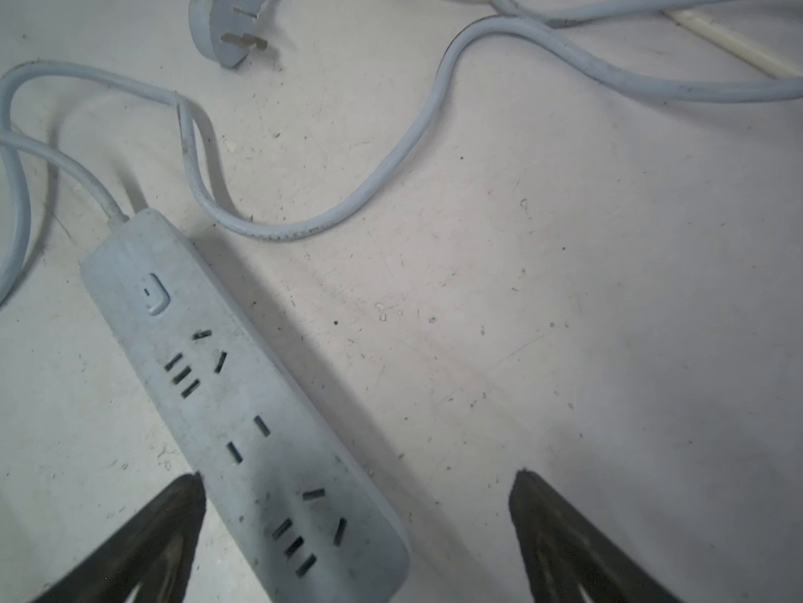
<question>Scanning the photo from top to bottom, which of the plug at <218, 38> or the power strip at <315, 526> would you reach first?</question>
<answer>the plug</answer>
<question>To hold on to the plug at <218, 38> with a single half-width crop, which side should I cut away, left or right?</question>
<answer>right</answer>
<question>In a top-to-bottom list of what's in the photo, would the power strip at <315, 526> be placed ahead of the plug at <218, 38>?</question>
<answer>no</answer>
